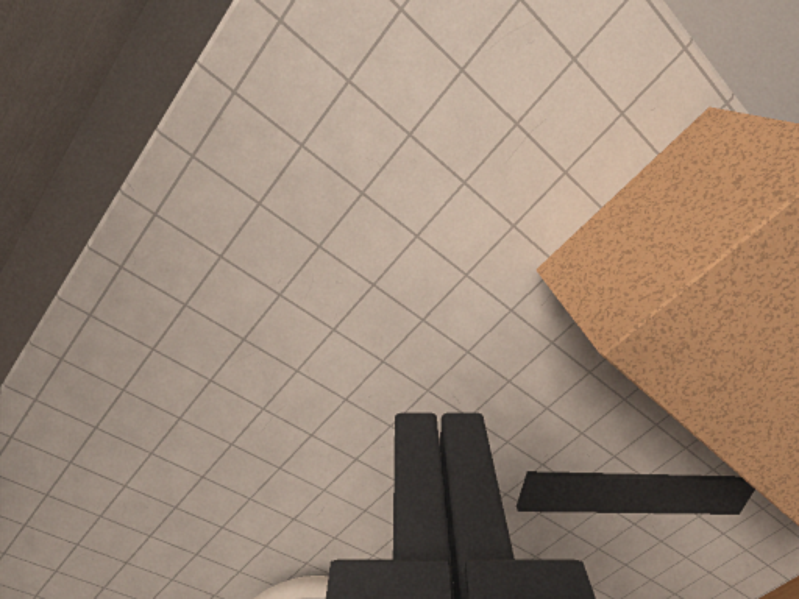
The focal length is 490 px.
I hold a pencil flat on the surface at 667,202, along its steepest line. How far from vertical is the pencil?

Roughly 0°.

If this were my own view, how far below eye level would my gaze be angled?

Roughly 62°.

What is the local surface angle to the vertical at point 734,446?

Roughly 90°.

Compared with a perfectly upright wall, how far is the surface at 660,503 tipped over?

Roughly 90°.

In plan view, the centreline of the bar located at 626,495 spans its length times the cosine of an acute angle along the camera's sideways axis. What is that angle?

Roughly 6°.

